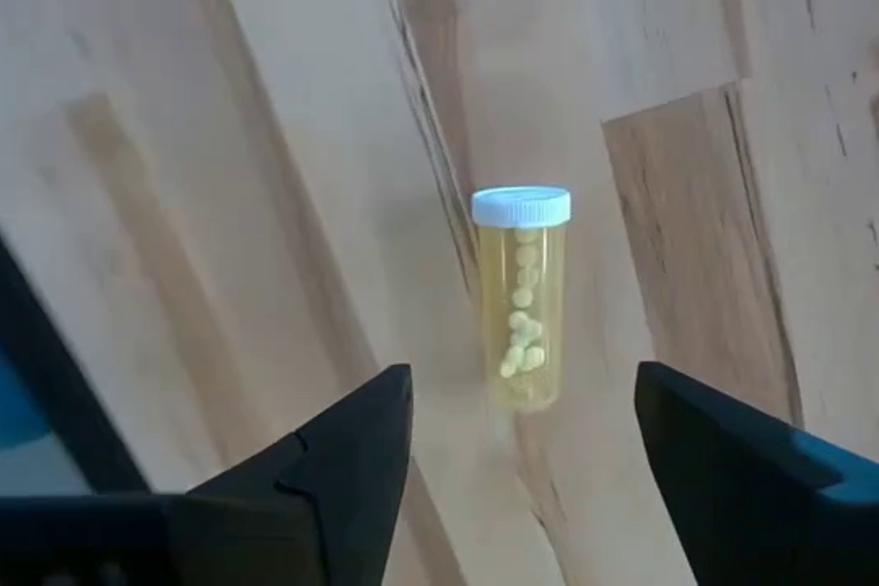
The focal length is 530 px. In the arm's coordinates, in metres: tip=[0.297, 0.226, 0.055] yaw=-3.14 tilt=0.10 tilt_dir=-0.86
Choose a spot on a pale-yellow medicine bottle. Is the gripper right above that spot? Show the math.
Pale-yellow medicine bottle: at (524, 301)
Where the gripper would land: (530, 307)
Offset right in the image ≈ -0.002 m
Offset up in the image ≈ 0.002 m
Image right, in the arm's axes = (cos(yaw), sin(yaw)) = (cos(-3.14), sin(-3.14)) = (-1.000, -0.002)
Image up, in the arm's axes = (-sin(yaw), cos(yaw)) = (0.002, -1.000)
Move = offset right × image right + offset up × image up = -0.002 × (-1.000, -0.002) + 0.002 × (0.002, -1.000) = (0.002, -0.002) m
Goal = tip + move = (0.297, 0.226) + (0.002, -0.002) = (0.299, 0.224) m
Length of the move = √(0.002² + (-0.002)²) = 0.003 m
Lined up (within 0.02 m)? 0.003 < 0.02, so yes
